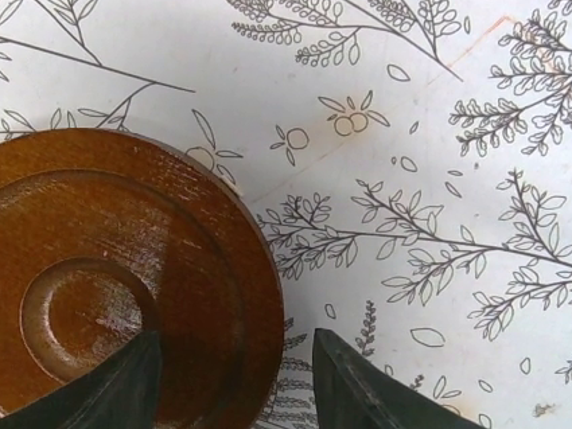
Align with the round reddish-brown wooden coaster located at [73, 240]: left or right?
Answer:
Left, judging by the image.
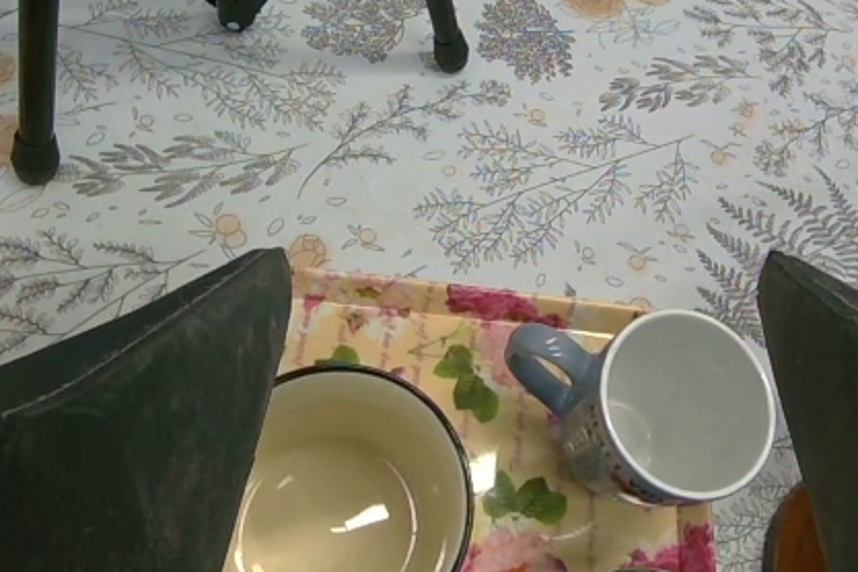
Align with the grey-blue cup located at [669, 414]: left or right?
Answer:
Right, judging by the image.
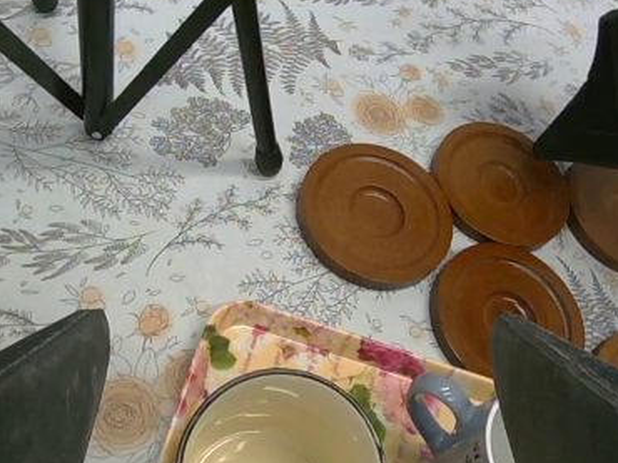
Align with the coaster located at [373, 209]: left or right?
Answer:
Right, judging by the image.
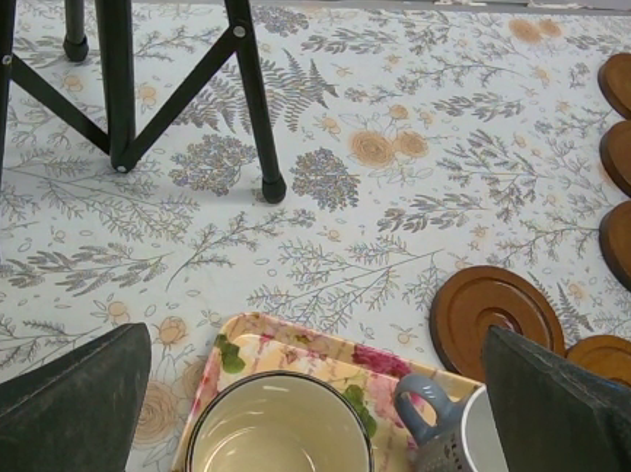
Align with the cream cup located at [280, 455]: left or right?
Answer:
Left, judging by the image.
